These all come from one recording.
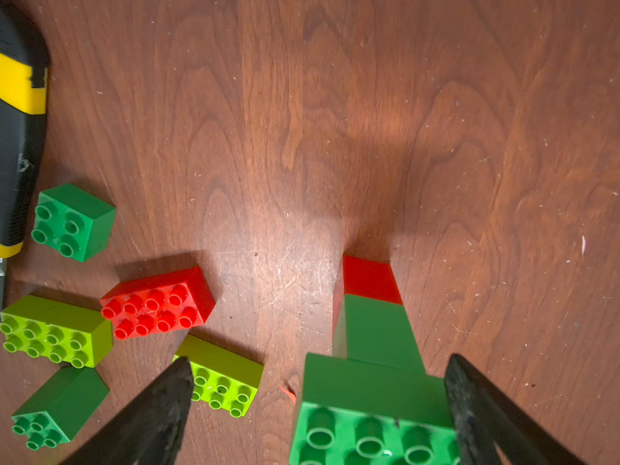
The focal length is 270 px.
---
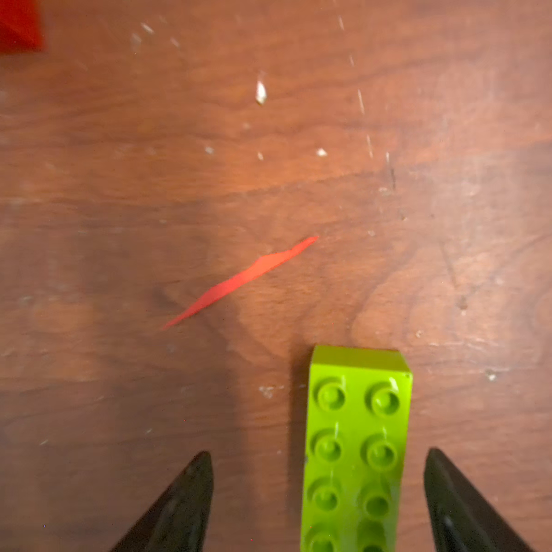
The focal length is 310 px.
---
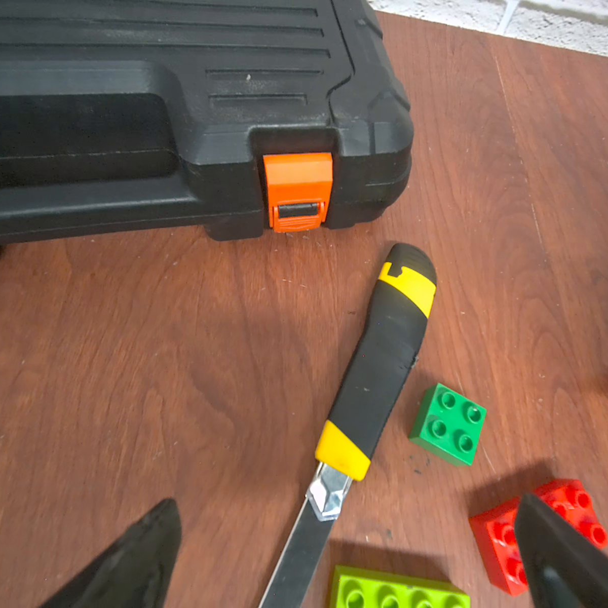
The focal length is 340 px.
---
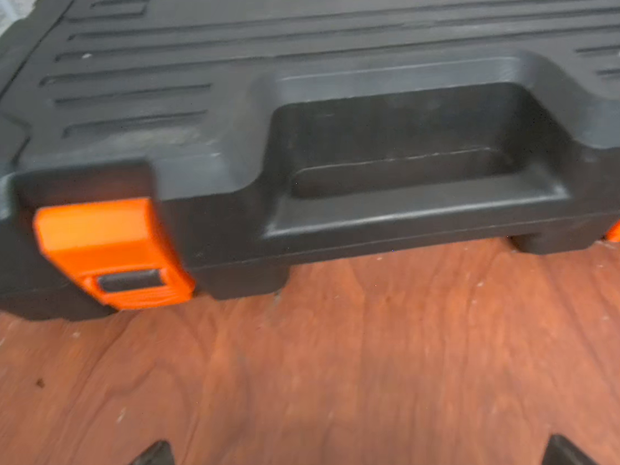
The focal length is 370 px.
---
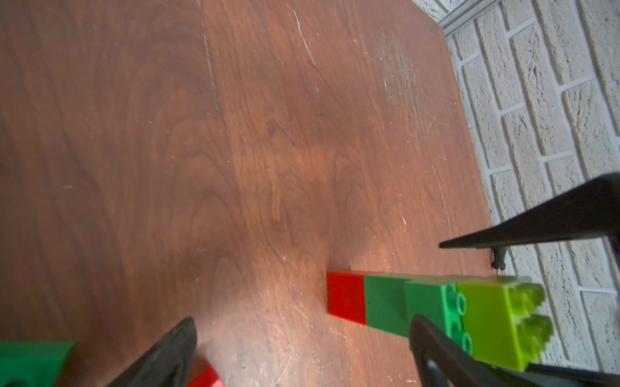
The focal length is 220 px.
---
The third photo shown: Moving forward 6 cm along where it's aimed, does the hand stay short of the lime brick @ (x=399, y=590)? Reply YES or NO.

NO.

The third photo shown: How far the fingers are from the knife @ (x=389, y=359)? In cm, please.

The gap is 11.0 cm.

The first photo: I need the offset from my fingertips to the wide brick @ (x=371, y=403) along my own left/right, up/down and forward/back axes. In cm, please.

1.6 cm right, 0.3 cm down and 0.8 cm back, gripper frame.

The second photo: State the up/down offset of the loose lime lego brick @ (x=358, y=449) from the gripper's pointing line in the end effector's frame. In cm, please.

Offset is 0.3 cm up.

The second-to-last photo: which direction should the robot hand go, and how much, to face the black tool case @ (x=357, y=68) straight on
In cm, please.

The move is 0.2 cm left and 7.7 cm up.

